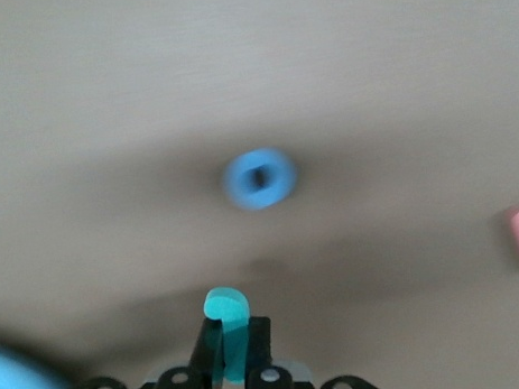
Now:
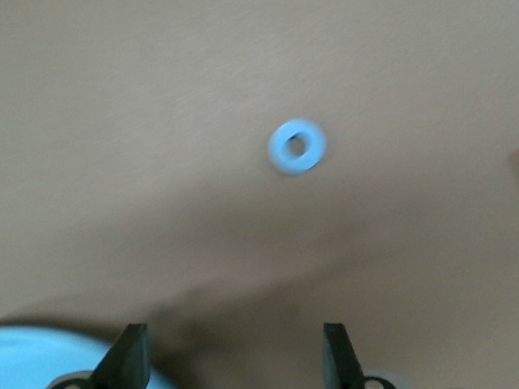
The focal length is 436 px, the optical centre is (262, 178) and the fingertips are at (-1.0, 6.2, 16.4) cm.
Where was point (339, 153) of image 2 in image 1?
[305, 190]
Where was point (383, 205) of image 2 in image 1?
[345, 251]
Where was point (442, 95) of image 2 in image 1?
[429, 141]
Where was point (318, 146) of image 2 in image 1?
[283, 182]
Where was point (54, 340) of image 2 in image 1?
out of view
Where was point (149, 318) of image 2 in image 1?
[77, 331]
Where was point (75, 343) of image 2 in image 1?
out of view
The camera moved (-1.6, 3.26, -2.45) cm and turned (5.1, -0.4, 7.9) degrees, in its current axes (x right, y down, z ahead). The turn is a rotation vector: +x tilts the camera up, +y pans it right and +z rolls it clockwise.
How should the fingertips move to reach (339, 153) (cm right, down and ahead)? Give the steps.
Same point in image 1: (305, 190)
Lens distortion: small
Corrected for the turn = (305, 190) rotated by (-5.1, 0.4, -7.9) degrees = (312, 223)
Shift in y = 223 - 153 = 70 px
Pixels from centre = 223 - 178 = 45 px
Depth = (focal length × move down - pixels from centre × move ahead) / shift = (436 × 3.26 - 45 × (-2.45)) / 70 = (1421.36 - (-110.25)) / 70 = 1531.61 / 70 = 21.9 cm
Right of the camera = (x - centre x) × depth / focal length = (339 - 262) × 21.9 / 436 = 3.9 cm
Down from the camera = (y - centre y) × depth / focal length = (153 - 178) × 21.9 / 436 = -1.3 cm
From the fingertips = (right, down, depth) - fingertips = (3.9, -1.3, 21.9) - (-1.0, 6.2, 16.4) = (4.9, -7.5, 5.5) cm
Between the fingers? no
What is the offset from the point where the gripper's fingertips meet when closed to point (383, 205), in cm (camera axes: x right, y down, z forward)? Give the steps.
Same point in image 1: (345, 251)
Lens distortion: small
Corrected for the turn = (345, 251) rotated by (-5.1, 0.4, -7.9) degrees = (362, 279)
Shift in y = 279 - 205 = 74 px
Pixels from centre = 279 - 178 = 101 px
Depth = (focal length × move down - pixels from centre × move ahead) / shift = (436 × 3.26 - 101 × (-2.45)) / 74 = (1421.36 - (-247.45)) / 74 = 1668.81 / 74 = 22.6 cm
Right of the camera = (x - centre x) × depth / focal length = (383 - 262) × 22.6 / 436 = 6.3 cm
Down from the camera = (y - centre y) × depth / focal length = (205 - 178) × 22.6 / 436 = 1.4 cm
From the fingertips = (right, down, depth) - fingertips = (6.3, 1.4, 22.6) - (-1.0, 6.2, 16.4) = (7.3, -4.8, 6.2) cm
Between the fingers? no
